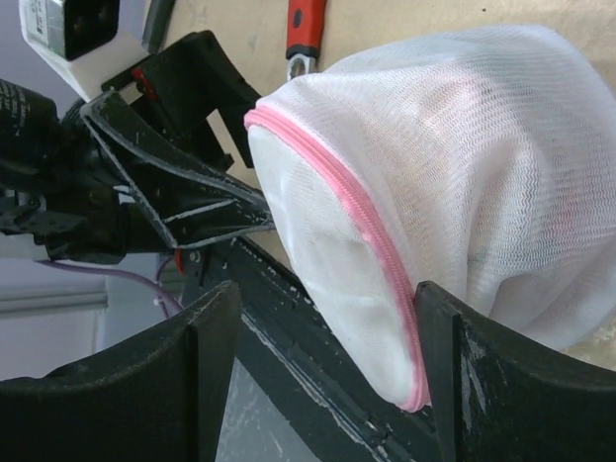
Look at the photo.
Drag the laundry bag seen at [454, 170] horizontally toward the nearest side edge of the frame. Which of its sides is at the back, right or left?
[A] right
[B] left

[B] left

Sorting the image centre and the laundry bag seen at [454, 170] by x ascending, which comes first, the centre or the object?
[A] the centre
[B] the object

[A] the centre

